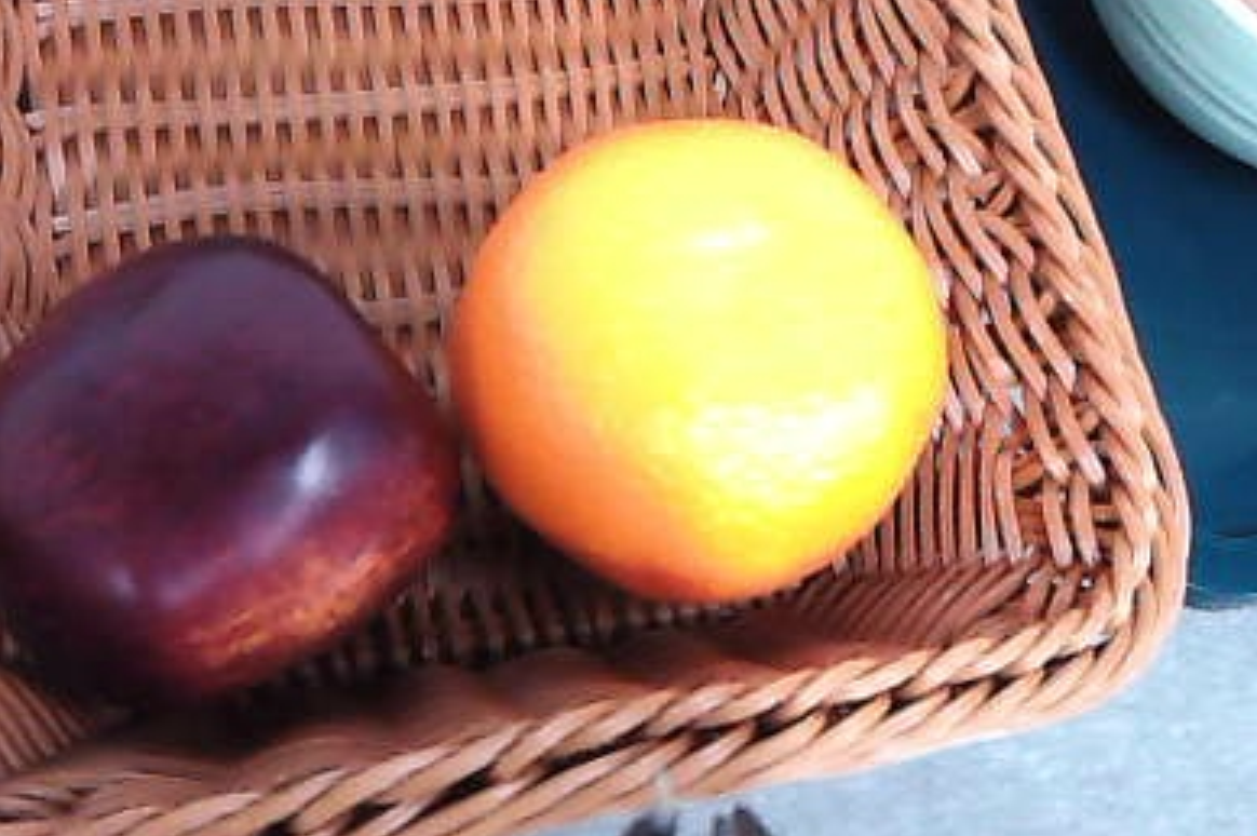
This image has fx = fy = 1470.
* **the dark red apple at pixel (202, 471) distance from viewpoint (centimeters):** 19
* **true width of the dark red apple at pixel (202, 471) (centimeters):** 6
